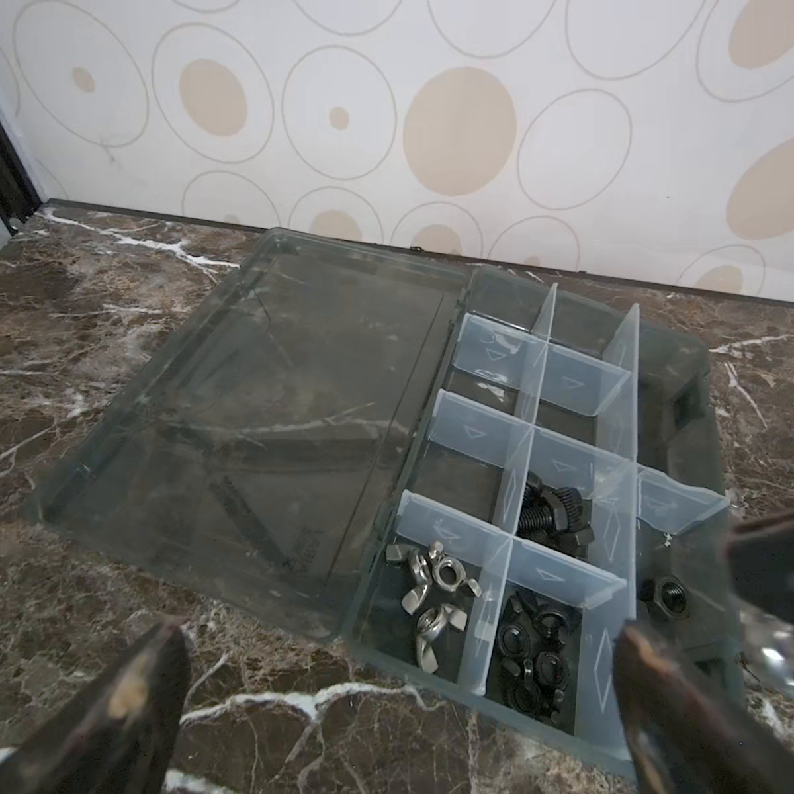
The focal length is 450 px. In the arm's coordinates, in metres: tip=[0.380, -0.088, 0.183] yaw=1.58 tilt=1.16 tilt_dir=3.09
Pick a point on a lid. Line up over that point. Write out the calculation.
Lid: at (227, 481)
Going straight down, the gripper lands at: (349, 725)
Offset right in the picture ≈ -0.089 m
Offset up in the picture ≈ 0.125 m
Picture right, in the arm's axes = (cos(yaw), sin(yaw)) = (cos(1.58), sin(1.58)) = (-0.009, 1.000)
Picture up, in the arm's axes = (-sin(yaw), cos(yaw)) = (-1.000, -0.009)
Move = offset right * picture right + offset up * picture up = -0.089 * (-0.009, 1.000) + 0.125 * (-1.000, -0.009) = (-0.124, -0.090) m
Target = tip + move = (0.380, -0.088) + (-0.124, -0.090) = (0.256, -0.178) m
Length of the move = sqrt((-0.124)^2 + (-0.090)^2) = 0.153 m
Lined up before moving (within 0.02 m)? 0.153 >= 0.02, so no
